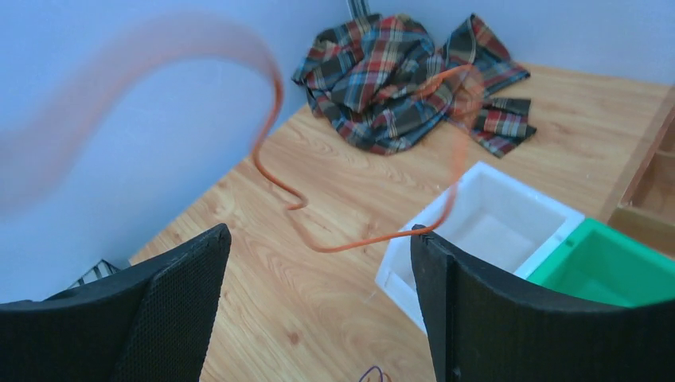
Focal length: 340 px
Prompt: how far away is pixel x=117, y=187 from the camera in this shot
Roughly is fine. Reply in plain English.
Response: 23 inches, roughly.

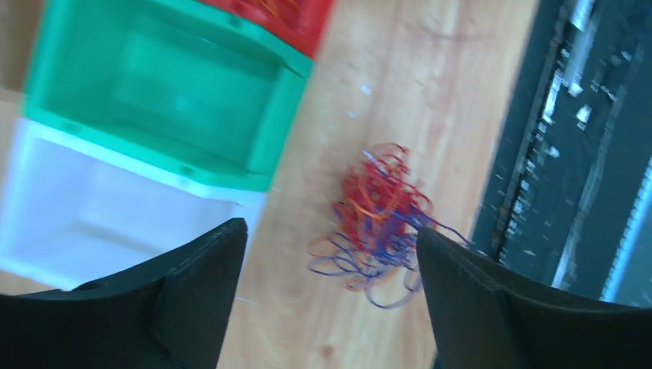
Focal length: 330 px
Prompt: how far away is pixel x=495, y=97 from the camera in this shot
Roughly is fine. Reply in plain English.
Response: 13 inches, roughly.

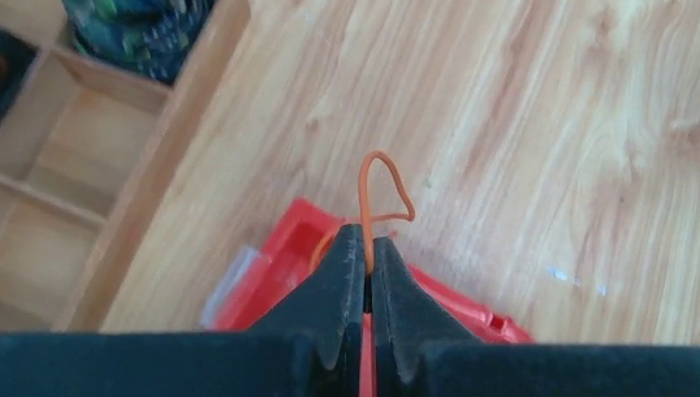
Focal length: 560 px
Prompt: how far away is pixel x=203, y=281 from the camera in this shot
Roughly is fine. Reply in plain English.
Response: 14 inches, roughly.

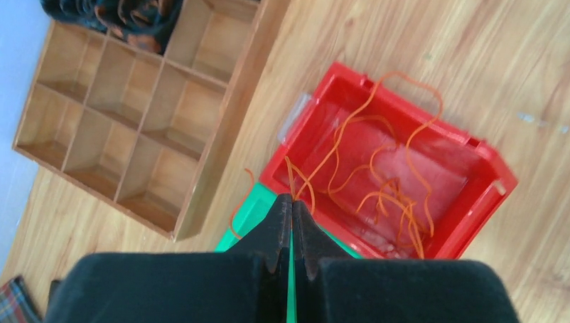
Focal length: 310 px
Prompt: how far away is pixel x=148, y=240 from the camera in this shot
Roughly is fine. Reply in plain English.
Response: 15 inches, roughly.

